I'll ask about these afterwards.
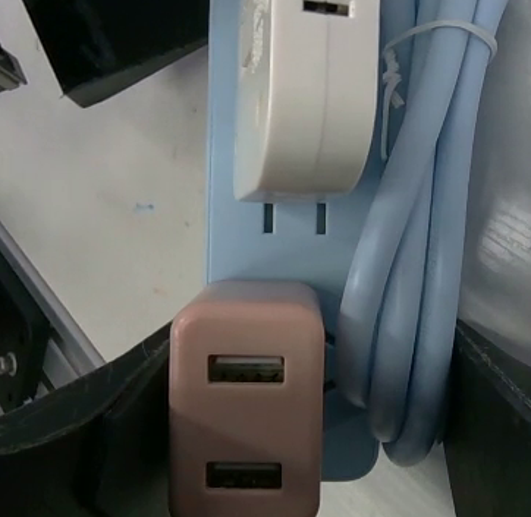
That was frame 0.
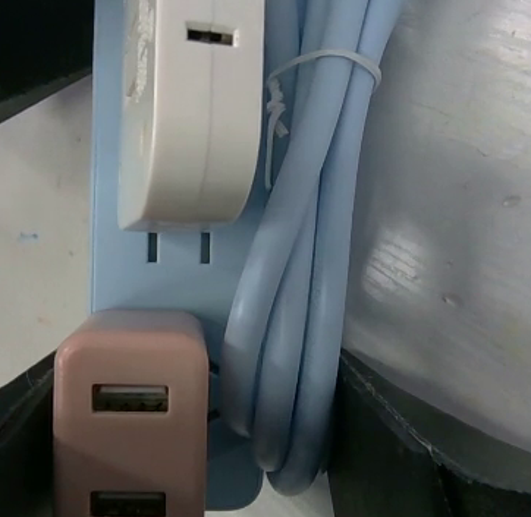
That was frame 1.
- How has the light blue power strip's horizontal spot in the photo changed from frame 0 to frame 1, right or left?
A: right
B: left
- B
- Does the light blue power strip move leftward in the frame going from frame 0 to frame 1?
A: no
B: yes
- B
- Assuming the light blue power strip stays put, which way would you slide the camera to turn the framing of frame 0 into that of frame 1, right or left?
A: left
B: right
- B
